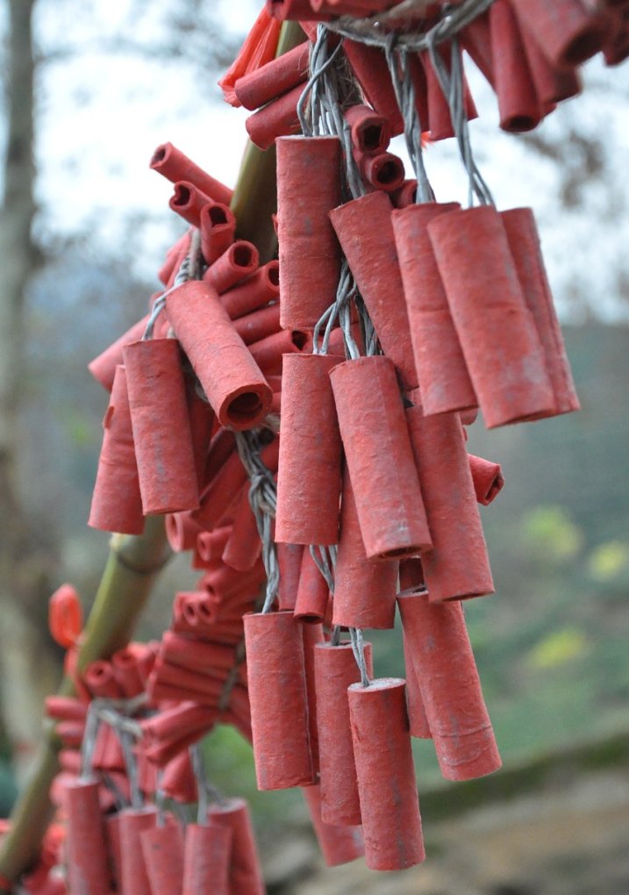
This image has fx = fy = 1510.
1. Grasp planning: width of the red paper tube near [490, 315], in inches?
Roughly 0.5 in
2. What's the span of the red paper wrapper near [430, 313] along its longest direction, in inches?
Roughly 1.6 in
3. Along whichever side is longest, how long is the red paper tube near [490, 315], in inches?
Roughly 1.6 in
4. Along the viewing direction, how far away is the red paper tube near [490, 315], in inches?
Roughly 11.1 in
